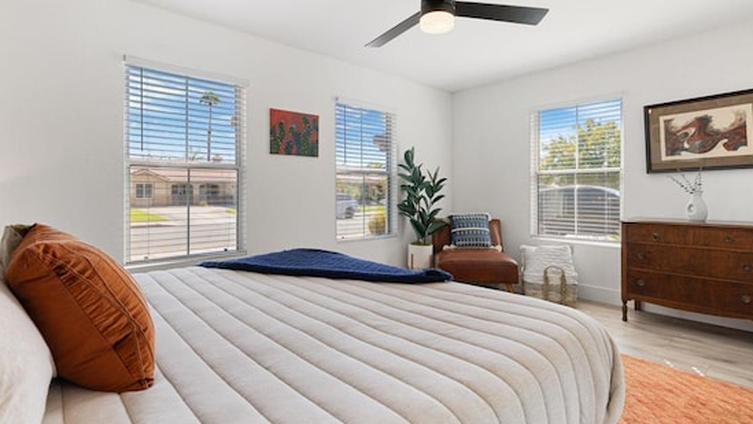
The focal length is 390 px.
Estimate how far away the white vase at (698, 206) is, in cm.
327.8
